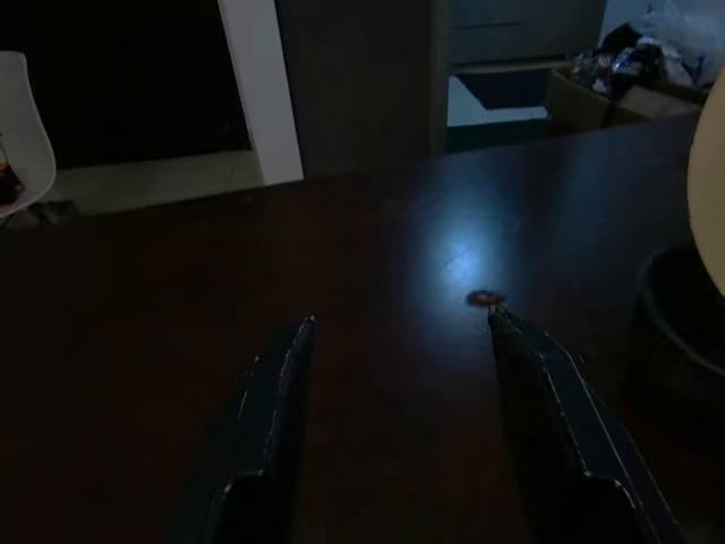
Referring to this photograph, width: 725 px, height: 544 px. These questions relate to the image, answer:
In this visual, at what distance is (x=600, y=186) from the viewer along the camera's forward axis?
17.10 inches

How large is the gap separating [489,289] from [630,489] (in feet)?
0.872

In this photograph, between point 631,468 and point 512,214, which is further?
point 512,214

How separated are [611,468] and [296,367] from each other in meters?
0.054

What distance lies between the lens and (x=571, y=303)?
305 millimetres

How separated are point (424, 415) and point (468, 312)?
91mm

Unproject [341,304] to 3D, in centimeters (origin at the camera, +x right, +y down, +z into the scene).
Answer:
(-1.7, 2.3, 32.1)

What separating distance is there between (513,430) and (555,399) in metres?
0.018

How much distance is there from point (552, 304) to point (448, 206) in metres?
0.150

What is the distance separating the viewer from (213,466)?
6.8cm

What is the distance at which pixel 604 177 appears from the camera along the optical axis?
44.8 cm

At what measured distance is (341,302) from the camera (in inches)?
12.73

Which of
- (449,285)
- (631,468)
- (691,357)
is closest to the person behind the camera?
(631,468)

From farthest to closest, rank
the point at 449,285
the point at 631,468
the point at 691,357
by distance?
the point at 449,285 > the point at 691,357 > the point at 631,468

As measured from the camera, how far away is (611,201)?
16.24 inches

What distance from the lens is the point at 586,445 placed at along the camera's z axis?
6.9 cm

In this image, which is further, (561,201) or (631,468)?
(561,201)

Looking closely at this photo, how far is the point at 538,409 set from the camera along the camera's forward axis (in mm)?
79

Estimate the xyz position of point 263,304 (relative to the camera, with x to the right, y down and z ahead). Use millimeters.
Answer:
(-72, 24, 326)

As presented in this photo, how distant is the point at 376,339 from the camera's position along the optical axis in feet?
0.945

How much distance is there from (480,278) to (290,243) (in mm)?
158

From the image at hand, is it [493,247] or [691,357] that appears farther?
[493,247]

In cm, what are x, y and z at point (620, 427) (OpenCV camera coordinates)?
(4.0, 2.5, 7.3)
